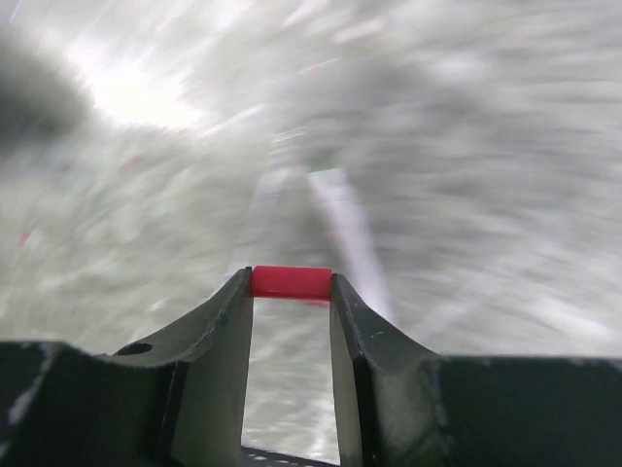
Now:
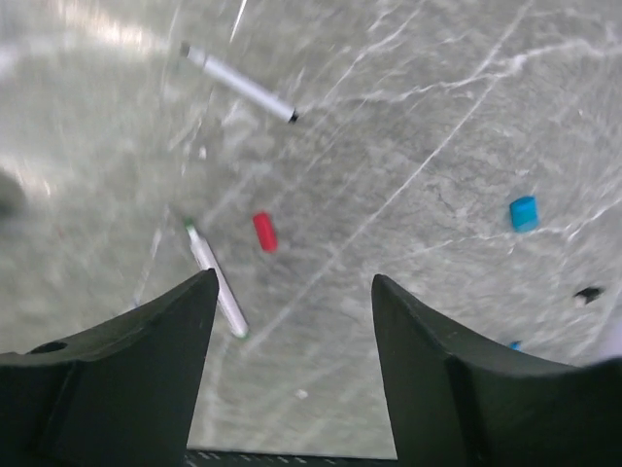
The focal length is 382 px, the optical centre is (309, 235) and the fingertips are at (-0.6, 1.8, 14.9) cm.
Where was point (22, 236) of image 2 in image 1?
[78, 166]
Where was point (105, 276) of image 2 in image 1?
[194, 234]
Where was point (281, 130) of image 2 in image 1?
out of view
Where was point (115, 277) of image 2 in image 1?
[207, 236]
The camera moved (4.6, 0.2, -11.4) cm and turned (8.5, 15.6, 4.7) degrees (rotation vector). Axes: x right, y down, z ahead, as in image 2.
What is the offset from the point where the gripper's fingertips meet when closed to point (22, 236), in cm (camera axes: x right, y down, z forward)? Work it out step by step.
Same point in image 1: (78, 166)
Lens distortion: small
Without the rotation = (78, 166) rotated by (-8.5, -15.6, -4.7) degrees = (-96, 242)
Disparity in x = -96 - 22 = -118 px
Pixels from centre = -96 - 309 = -405 px
Depth = (focal length · move right - pixels from centre · move ahead) / disparity = (382 · 4.6 - (-405) · (-11.4)) / (-118) = (1757.2 - 4617) / (-118) = -2859.8 / (-118) = 24.2 cm
Right of the camera ≈ -18.5 cm
Down from the camera ≈ 0.1 cm
Offset = (right, down, depth) - fingertips = (-18.5, 0.1, 24.2) - (-0.6, 1.8, 14.9) = (-17.9, -1.7, 9.3) cm
Would the fingertips close on that exact spot? no
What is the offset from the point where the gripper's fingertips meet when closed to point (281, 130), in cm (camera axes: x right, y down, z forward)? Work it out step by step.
Same point in image 1: out of view, so can't triangulate
Depth ≈ 28.2 cm
Right of the camera = (x - centre x) · depth / focal length = (281 - 309) · 28.2 / 382 = -2.1 cm
Down from the camera = (y - centre y) · depth / focal length = (130 - 235) · 28.2 / 382 = -7.8 cm
Offset = (right, down, depth) - fingertips = (-2.1, -7.8, 28.2) - (-0.6, 1.8, 14.9) = (-1.5, -9.6, 13.3) cm
Would the fingertips close on that exact spot? no
